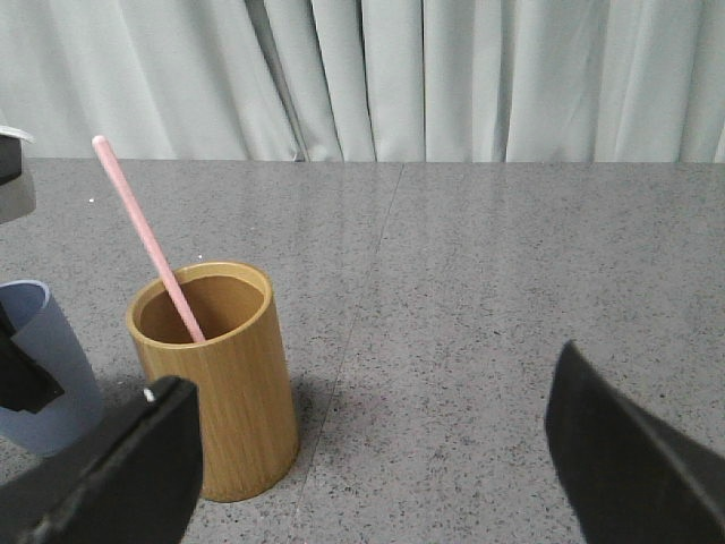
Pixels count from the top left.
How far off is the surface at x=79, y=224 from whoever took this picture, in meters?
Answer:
0.697 m from the camera.
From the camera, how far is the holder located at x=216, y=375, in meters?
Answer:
Approximately 0.300 m.
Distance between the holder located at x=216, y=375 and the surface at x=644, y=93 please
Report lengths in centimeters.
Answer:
roughly 62.5 cm
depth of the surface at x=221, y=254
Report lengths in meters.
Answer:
It's 0.612 m away.
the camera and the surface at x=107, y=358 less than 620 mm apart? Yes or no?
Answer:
yes
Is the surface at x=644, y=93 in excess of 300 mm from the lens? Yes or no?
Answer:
yes
